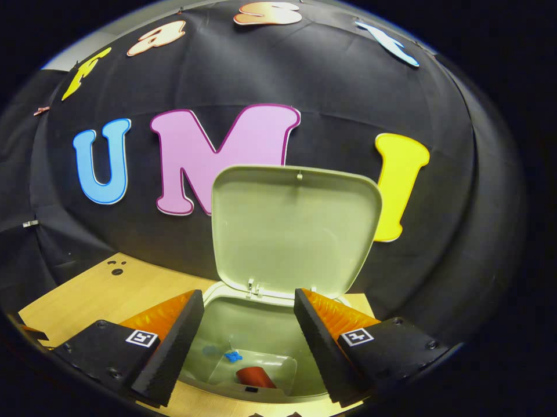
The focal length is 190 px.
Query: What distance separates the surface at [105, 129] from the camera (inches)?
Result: 12.7
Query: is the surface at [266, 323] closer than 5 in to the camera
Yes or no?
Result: no
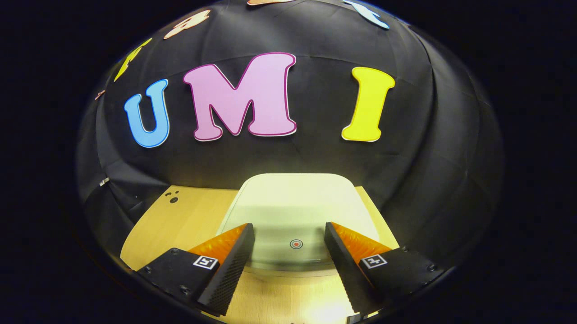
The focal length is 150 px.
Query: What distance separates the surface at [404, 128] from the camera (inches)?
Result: 15.8
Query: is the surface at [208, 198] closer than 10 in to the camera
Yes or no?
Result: no
